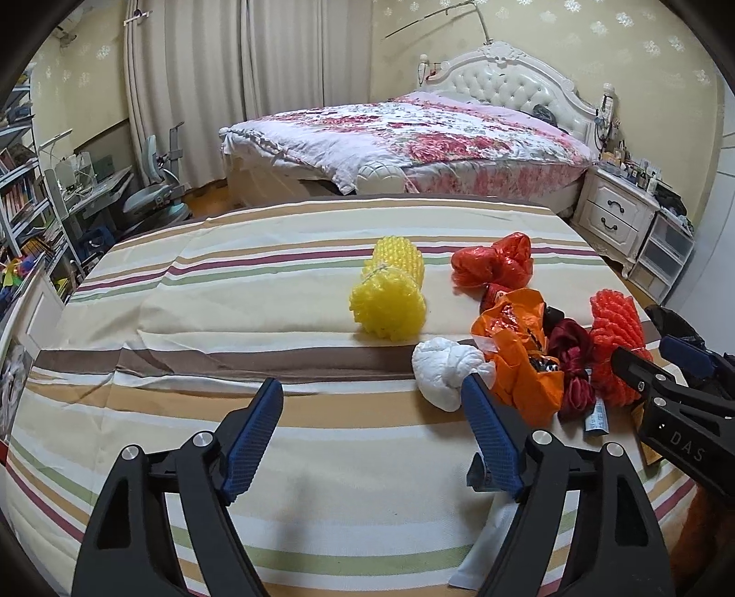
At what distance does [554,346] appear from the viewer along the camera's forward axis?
0.542 feet

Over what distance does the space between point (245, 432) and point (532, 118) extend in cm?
207.5

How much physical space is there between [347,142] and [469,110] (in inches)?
63.58

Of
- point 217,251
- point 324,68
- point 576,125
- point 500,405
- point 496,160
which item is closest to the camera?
point 500,405

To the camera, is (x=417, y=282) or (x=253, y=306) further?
(x=253, y=306)

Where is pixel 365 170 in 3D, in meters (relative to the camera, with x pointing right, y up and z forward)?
(-0.011, 0.247, 0.463)

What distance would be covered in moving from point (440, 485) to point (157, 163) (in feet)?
7.391

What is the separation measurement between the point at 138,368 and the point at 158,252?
0.209 meters

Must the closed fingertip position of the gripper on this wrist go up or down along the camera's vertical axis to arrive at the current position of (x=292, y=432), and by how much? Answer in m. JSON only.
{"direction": "down", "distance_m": 0.038}

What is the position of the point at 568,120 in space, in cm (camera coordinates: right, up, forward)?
(143.1, 137.0, 131.7)

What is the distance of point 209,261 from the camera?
0.276 meters

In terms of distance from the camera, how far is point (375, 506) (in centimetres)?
12.1

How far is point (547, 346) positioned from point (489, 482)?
11.6 cm

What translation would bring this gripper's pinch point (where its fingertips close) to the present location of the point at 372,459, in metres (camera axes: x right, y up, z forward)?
(0.001, -0.049, 0.009)

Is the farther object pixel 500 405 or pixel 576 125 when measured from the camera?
pixel 576 125

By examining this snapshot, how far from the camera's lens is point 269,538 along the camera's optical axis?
0.104 metres

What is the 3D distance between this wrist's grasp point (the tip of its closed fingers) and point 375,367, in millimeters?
54

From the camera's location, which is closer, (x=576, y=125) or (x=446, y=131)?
(x=446, y=131)

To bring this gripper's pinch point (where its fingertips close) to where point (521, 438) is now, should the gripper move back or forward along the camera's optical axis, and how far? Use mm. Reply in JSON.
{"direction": "back", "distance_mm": 58}

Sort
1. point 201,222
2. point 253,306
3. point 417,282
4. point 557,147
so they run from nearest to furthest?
point 417,282 → point 253,306 → point 201,222 → point 557,147

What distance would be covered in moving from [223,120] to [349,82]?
4.554 ft

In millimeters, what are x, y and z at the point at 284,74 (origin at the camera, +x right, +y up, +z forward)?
(-822, 2217, 1881)

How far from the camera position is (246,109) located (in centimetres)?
189.5

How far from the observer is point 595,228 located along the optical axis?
4.323ft

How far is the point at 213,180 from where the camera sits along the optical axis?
222.2 cm

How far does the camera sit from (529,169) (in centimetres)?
81.7

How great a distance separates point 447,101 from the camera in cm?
174.2
